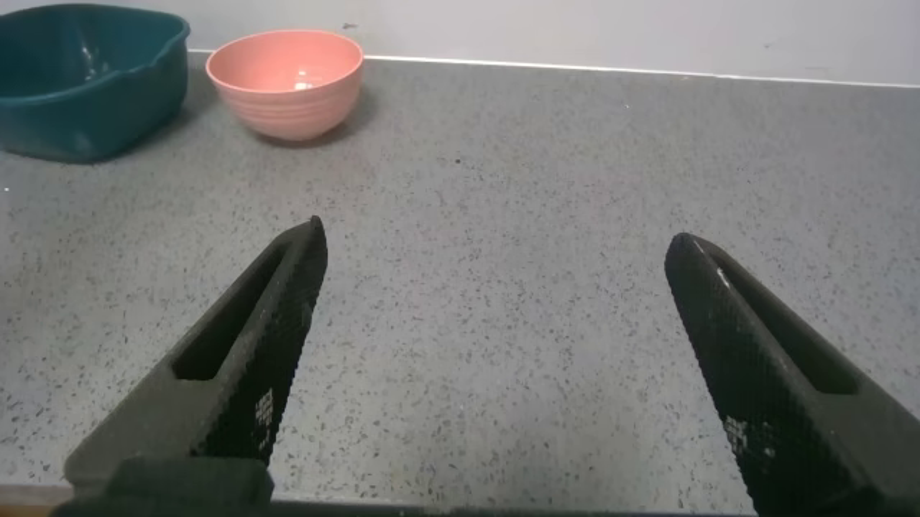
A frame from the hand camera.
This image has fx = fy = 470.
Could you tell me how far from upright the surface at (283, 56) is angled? Approx. 23°.
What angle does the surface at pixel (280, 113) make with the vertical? Approx. 17°.
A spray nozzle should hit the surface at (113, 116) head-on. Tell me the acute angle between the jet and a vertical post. Approx. 72°.
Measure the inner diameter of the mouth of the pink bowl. Approx. 137 mm.
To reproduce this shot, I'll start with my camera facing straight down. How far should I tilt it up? Approx. 45°.
